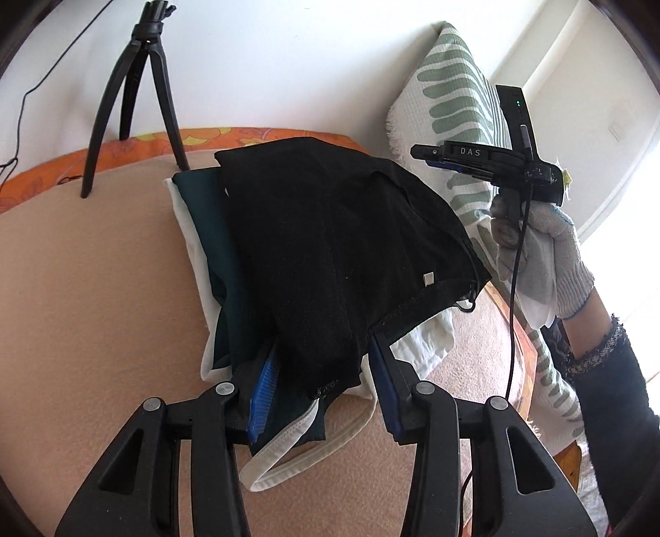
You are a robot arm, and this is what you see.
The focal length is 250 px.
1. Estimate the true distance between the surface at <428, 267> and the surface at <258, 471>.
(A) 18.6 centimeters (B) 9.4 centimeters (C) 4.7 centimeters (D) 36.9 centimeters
(A)
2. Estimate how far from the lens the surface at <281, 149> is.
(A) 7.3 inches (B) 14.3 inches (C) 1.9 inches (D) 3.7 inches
(A)
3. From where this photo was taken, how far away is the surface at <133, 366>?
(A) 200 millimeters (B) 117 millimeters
(B)
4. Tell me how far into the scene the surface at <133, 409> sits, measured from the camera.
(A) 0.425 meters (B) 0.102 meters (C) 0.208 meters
(B)
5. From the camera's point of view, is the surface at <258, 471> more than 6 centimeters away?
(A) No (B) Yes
(B)
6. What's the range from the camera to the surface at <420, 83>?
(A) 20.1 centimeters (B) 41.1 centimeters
(B)
